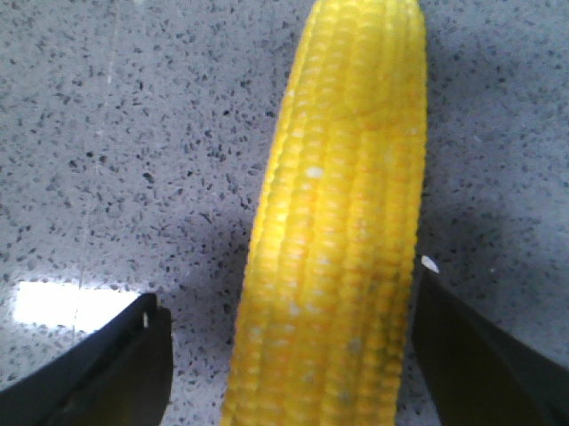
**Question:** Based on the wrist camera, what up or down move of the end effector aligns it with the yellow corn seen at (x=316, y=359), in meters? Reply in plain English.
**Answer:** Around 0.005 m down, I think.

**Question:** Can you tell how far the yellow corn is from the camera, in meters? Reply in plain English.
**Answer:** 0.110 m, roughly.

